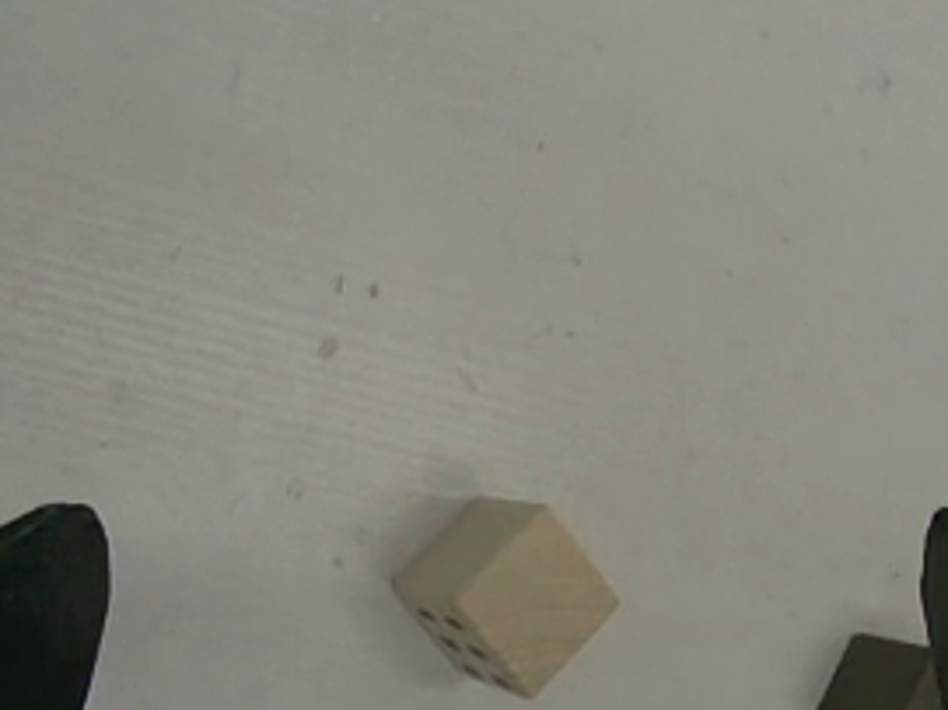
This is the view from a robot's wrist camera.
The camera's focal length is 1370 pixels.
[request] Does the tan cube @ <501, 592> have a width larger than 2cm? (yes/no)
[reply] yes
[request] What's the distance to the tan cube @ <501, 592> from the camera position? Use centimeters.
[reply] 28
